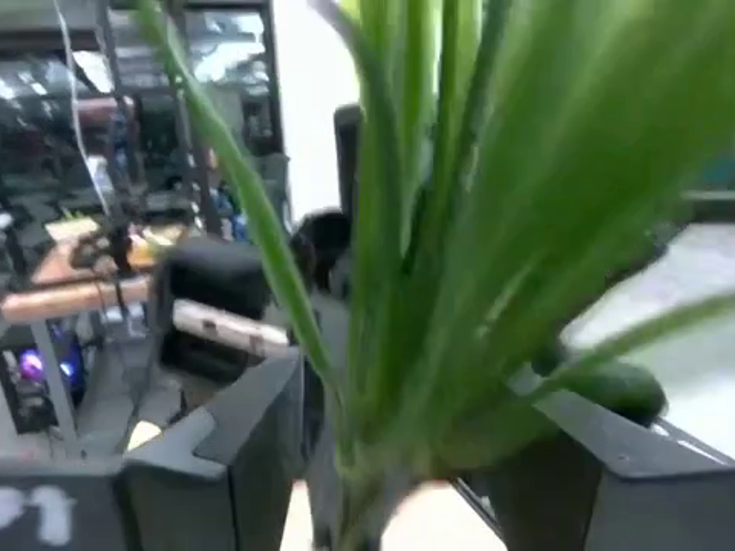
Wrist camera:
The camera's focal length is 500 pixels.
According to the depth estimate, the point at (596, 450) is six centimetres from the camera.
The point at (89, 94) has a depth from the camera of four hundred fifteen centimetres.
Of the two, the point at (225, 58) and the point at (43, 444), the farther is the point at (225, 58).
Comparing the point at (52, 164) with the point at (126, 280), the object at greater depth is the point at (52, 164).
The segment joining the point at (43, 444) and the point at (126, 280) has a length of one hundred five centimetres.
